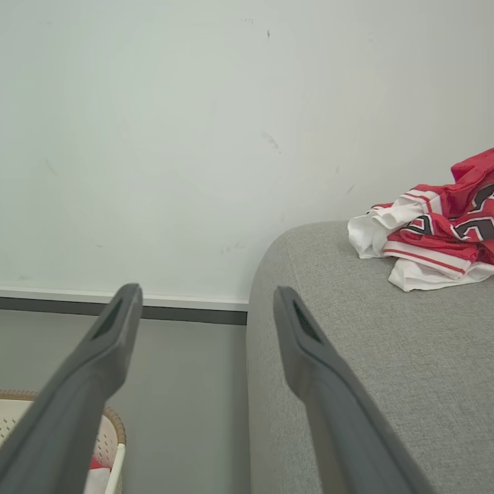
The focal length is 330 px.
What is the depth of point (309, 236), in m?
0.480
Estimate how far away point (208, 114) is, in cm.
58.4
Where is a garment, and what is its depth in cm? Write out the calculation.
Location: (451, 225)
Endpoints: (433, 186), (474, 281)
Apparent size = √((474 - 433)² + (281 - 186)²) = 103 px
True size ≈ 10.8 cm
Distance from the camera = focal length · true size / apparent size = 330 · 10.8 / 103 = 34.6 cm
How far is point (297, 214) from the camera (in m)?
0.668
